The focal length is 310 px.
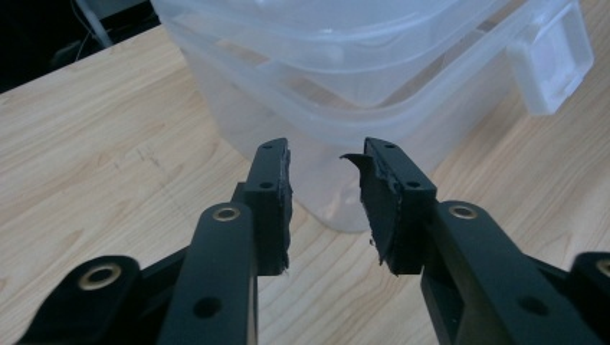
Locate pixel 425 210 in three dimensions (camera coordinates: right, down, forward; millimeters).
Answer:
(32, 10, 82)

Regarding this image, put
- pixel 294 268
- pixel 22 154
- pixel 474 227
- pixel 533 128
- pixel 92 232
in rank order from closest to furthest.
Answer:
pixel 474 227
pixel 294 268
pixel 92 232
pixel 533 128
pixel 22 154

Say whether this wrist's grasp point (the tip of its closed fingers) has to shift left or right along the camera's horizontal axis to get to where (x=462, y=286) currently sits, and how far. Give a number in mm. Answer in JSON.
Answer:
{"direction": "right", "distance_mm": 22}

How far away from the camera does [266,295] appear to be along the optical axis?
0.187 meters

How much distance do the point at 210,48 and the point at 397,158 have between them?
0.135 metres

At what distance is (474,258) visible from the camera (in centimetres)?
6.2

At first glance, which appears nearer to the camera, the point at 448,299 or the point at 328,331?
the point at 448,299

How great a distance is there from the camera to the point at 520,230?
0.198 m

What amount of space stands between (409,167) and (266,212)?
0.043 metres

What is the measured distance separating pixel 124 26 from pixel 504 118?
199.1 centimetres

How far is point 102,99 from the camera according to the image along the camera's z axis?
320mm

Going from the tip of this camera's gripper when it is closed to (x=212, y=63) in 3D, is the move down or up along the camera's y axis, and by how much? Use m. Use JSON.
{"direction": "up", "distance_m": 0.070}

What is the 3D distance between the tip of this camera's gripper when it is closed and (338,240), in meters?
0.099

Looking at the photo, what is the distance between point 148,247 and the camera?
0.694ft

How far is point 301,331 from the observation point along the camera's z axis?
174 mm

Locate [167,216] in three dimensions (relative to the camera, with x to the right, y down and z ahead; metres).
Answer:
(-0.100, 0.032, 0.226)

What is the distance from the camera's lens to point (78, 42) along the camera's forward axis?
5.461 ft

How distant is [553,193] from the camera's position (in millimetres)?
212

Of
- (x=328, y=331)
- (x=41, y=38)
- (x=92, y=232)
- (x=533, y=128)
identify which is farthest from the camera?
(x=41, y=38)

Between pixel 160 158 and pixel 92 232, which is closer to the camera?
pixel 92 232

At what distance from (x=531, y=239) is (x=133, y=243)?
0.858ft

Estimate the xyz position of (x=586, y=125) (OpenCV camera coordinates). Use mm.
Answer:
(223, -37, 246)

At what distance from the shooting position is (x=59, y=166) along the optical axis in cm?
26.6

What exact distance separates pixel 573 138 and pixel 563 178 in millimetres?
45

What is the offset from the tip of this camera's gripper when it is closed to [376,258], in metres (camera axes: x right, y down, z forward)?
(0.035, 0.046, 0.082)

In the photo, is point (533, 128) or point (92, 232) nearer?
point (92, 232)

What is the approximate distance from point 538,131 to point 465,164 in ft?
0.237
